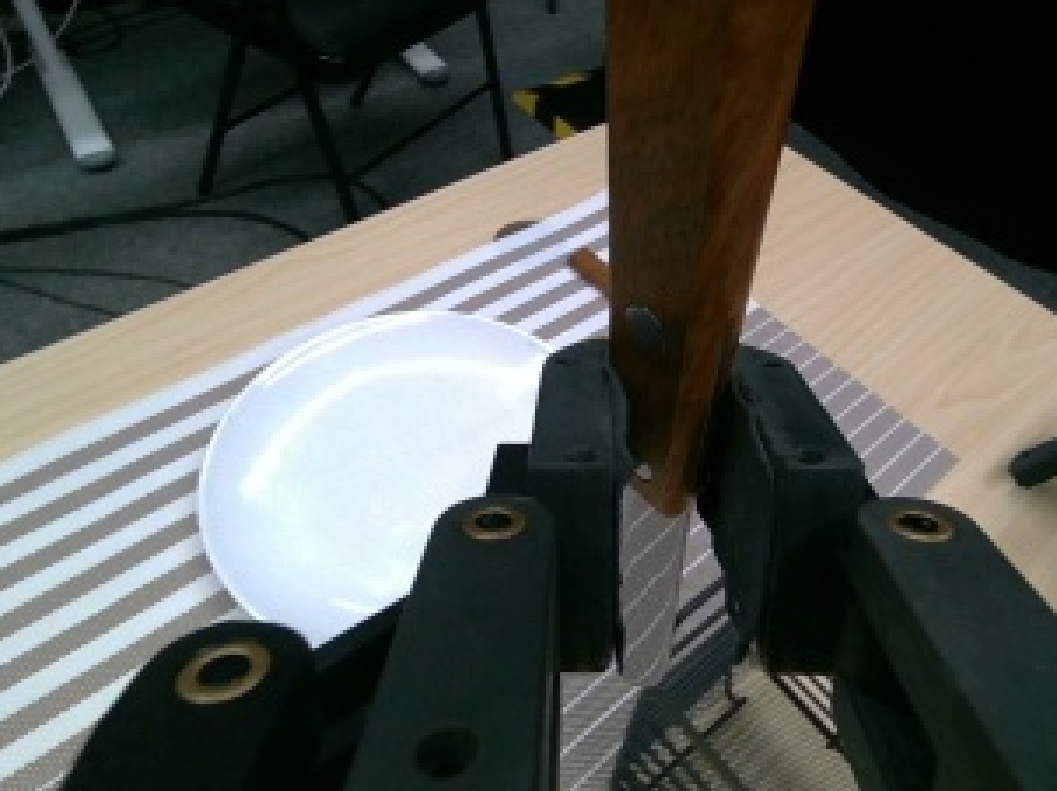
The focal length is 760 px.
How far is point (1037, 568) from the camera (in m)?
0.385
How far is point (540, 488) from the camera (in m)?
0.076
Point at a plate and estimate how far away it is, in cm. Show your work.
Pixel: (358, 439)
Edge pixels: (238, 600), (462, 317)
Apparent span = sqrt((462 - 238)**2 + (600 - 317)**2) = 361 px
True span ~ 18.4 cm
Distance from the camera = focal length * true span / apparent span = 760 * 18.4 / 361 = 38.7 cm
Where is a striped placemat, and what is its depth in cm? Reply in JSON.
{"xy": [43, 558], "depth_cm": 33.9}
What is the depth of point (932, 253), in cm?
53.9
